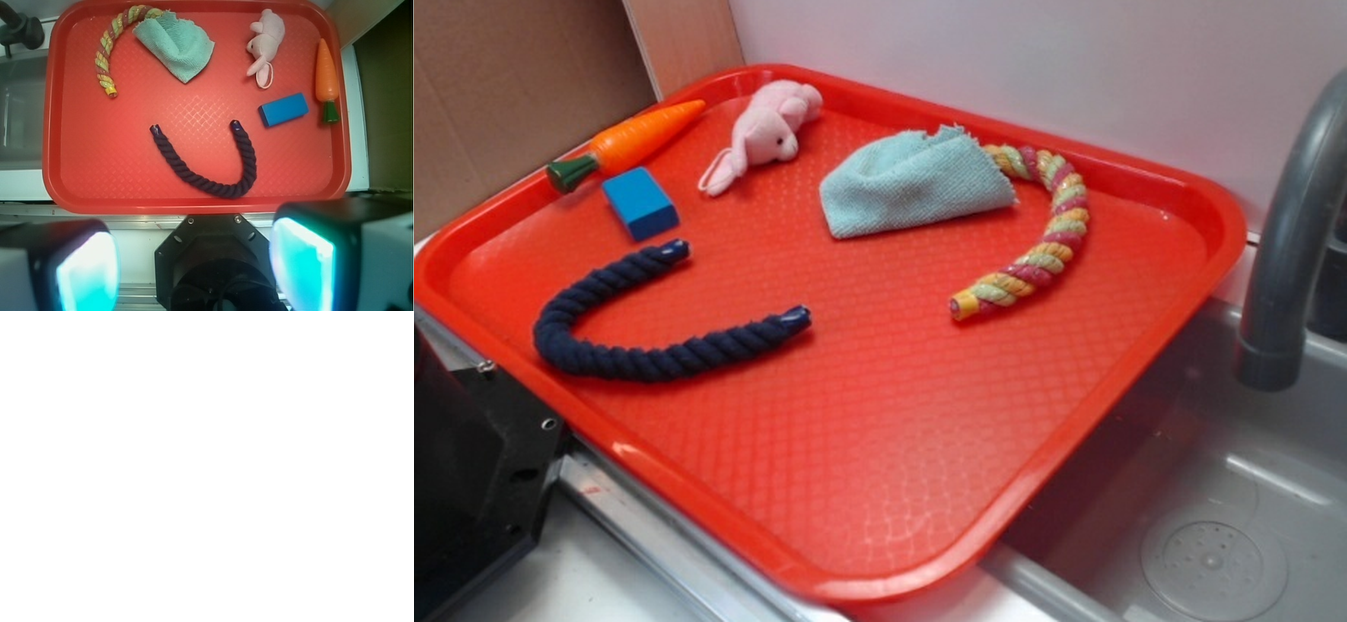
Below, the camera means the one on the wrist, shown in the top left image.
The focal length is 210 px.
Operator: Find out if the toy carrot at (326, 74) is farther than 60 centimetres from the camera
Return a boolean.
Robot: False
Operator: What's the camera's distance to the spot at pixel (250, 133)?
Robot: It's about 0.291 metres away.
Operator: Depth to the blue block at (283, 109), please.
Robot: 0.283 metres from the camera.
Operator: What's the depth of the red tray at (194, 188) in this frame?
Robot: About 0.284 metres from the camera.
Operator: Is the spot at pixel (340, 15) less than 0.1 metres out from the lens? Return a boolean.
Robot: False
